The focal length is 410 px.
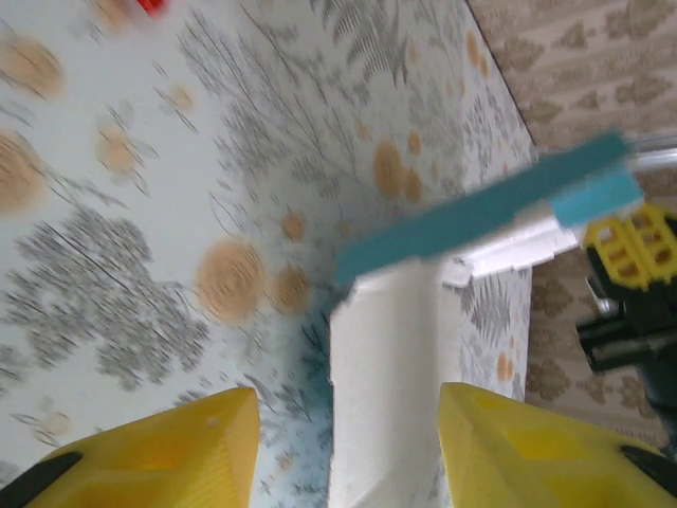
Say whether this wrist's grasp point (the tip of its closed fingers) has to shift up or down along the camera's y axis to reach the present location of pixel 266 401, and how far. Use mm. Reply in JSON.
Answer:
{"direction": "down", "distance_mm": 46}

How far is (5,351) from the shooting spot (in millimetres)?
136

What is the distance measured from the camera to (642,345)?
23.9 centimetres

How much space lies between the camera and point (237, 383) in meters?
0.210

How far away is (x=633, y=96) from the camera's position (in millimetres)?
604

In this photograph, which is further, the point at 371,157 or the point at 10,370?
the point at 371,157

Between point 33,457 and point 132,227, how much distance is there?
0.291 ft

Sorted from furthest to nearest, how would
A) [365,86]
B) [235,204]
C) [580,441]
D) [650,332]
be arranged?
[365,86] > [650,332] > [235,204] > [580,441]

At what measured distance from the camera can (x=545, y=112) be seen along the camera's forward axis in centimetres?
67.2

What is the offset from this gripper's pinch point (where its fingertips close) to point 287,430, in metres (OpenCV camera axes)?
(-0.034, 0.067, 0.145)

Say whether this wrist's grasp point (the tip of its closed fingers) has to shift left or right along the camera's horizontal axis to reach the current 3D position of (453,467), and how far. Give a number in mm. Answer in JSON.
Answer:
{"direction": "right", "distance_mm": 20}

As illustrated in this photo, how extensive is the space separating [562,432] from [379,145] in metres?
0.279

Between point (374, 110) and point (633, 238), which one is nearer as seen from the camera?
point (633, 238)

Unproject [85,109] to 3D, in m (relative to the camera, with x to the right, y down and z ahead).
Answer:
(-0.098, -0.055, 0.156)

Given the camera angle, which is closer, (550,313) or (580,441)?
(580,441)

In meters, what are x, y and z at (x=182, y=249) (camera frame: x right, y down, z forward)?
(-0.073, -0.002, 0.187)

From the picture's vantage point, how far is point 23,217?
14.0 centimetres

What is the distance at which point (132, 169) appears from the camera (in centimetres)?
17.0

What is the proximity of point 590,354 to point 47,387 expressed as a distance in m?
0.282

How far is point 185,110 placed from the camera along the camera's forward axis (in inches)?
7.46

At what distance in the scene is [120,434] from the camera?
0.230ft

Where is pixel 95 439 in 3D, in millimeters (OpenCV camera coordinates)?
(-42, 31, 69)

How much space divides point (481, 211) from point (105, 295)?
0.525ft

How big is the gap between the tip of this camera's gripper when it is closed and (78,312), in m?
0.117

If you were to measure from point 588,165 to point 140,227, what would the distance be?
18.2 centimetres

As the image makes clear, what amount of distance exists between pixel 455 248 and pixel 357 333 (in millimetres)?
100

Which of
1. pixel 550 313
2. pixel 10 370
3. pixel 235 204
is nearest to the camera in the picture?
pixel 10 370
